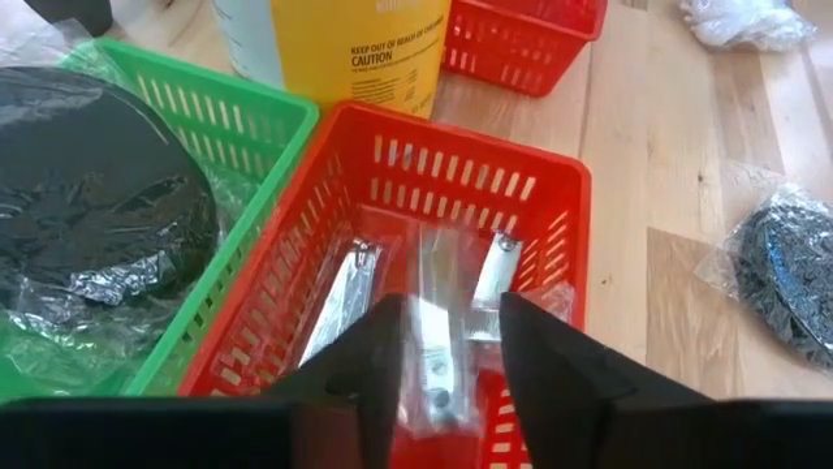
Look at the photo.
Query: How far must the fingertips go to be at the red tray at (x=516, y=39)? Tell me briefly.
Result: It's 0.199m.
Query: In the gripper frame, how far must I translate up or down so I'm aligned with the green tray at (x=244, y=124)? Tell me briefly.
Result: A correction of 0.038m up.
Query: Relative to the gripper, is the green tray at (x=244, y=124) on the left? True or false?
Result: true
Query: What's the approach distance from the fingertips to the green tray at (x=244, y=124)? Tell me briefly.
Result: Looks like 0.109m.
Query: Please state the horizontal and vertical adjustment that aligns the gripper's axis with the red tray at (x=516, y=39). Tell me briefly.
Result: The gripper should go 0.046m right and 0.081m up.
